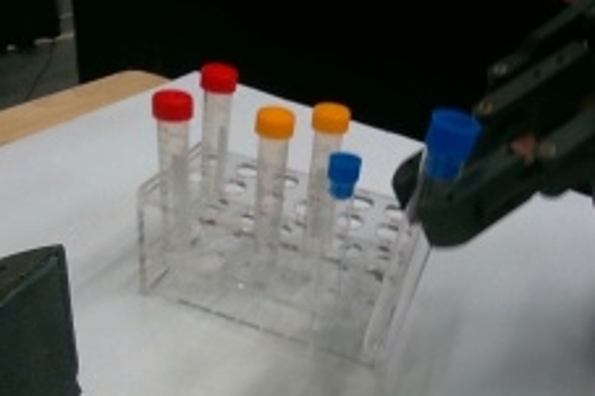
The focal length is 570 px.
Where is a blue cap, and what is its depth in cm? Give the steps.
Position in the image: (454, 129)
Opposite edges: (440, 180), (460, 112)
Span in the image = √((460 − 440)² + (180 − 112)²) = 71 px
Physical span ≈ 2.4 cm
Depth = focal length × physical span / span in the image = 570 × 2.4 / 71 = 19.3 cm
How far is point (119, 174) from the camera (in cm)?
47.0
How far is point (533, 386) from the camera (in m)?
0.329
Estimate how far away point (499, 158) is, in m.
0.195
